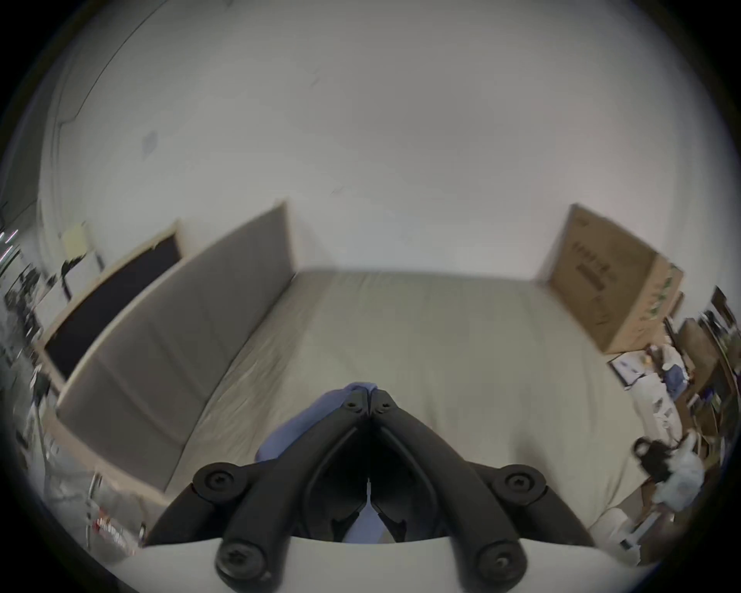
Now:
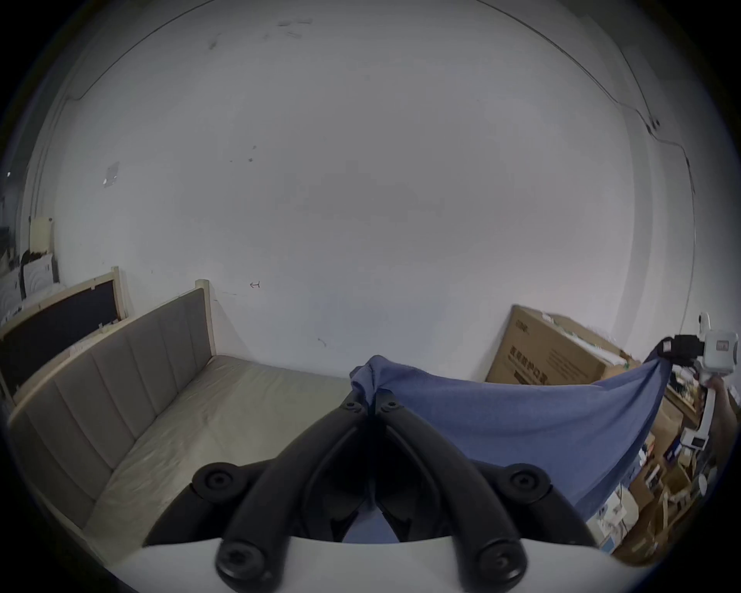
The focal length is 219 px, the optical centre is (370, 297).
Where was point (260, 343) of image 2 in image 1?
[344, 249]
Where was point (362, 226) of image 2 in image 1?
[434, 128]
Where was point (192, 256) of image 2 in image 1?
[264, 181]
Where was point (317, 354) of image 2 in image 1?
[401, 252]
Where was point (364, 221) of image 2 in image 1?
[435, 123]
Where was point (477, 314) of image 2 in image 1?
[542, 209]
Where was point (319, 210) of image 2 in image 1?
[391, 116]
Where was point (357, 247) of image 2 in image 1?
[431, 146]
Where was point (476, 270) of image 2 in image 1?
[537, 167]
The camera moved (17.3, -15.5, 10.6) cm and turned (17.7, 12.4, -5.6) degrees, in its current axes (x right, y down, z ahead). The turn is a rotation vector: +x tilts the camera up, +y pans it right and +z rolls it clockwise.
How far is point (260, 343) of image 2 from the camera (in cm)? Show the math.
Same point in image 1: (344, 249)
Lens distortion: too large to triangulate
Depth ≈ 96.7 cm
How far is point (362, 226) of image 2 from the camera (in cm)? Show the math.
Same point in image 1: (434, 128)
Lens distortion: too large to triangulate
Depth ≈ 84.5 cm
